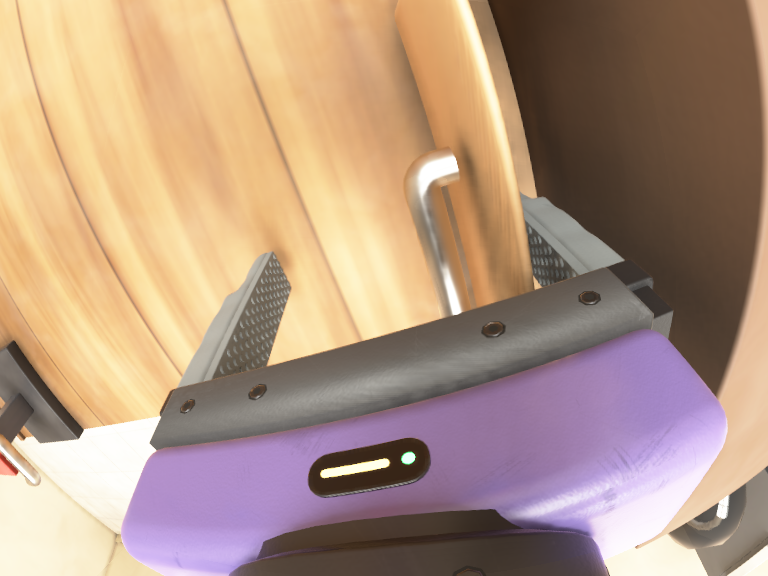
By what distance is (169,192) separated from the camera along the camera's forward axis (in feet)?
0.599

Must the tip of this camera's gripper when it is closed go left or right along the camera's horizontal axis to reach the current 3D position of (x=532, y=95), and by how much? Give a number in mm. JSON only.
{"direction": "right", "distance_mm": 65}

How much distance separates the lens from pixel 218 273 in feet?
0.683

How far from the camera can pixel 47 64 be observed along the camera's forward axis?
133mm

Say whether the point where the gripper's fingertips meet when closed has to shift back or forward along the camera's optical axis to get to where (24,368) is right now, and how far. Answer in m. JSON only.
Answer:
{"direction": "forward", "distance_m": 0.044}

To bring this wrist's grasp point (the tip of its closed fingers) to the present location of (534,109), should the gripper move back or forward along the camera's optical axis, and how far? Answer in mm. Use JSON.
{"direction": "back", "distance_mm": 42}

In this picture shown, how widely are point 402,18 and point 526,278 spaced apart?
0.363ft

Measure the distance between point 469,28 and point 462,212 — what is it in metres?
0.097

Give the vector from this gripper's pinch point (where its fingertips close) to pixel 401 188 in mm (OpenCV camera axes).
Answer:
(10, -27, 7)

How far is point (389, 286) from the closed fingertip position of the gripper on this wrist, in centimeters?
4.2

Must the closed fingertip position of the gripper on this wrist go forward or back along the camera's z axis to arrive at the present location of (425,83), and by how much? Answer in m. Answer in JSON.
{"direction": "back", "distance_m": 0.053}

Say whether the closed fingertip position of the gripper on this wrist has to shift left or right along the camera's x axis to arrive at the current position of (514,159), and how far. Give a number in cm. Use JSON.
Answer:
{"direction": "right", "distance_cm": 6.5}

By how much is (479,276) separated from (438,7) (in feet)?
0.382

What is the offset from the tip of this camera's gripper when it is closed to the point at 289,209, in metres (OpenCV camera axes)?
(-0.050, -0.017, 0.009)

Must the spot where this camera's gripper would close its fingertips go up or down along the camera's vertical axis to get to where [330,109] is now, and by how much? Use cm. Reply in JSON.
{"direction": "up", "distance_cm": 6.3}

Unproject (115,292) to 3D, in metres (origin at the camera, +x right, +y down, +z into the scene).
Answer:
(-0.185, 0.003, 0.210)

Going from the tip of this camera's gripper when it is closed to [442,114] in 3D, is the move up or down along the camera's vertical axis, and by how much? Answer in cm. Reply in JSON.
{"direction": "up", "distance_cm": 3.7}

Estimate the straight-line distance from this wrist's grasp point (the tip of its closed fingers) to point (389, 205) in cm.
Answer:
2.2

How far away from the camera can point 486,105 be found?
7.3cm

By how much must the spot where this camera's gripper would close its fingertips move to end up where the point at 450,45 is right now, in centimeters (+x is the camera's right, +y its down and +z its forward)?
(1.7, -3.5, -10.5)
